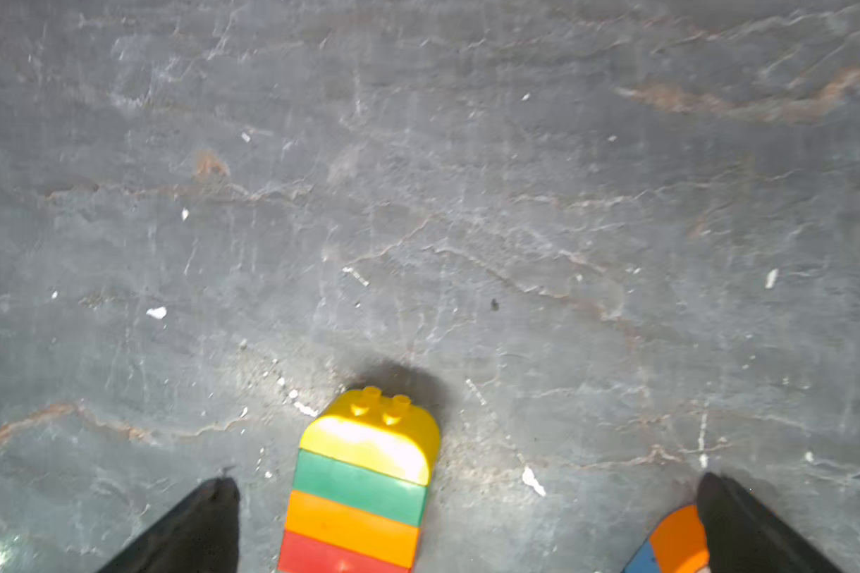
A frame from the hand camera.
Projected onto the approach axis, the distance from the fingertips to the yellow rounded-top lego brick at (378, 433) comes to 10 centimetres.
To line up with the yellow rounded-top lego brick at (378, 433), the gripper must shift left.
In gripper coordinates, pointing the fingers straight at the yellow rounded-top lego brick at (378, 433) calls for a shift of 4 centimetres left and 9 centimetres down.
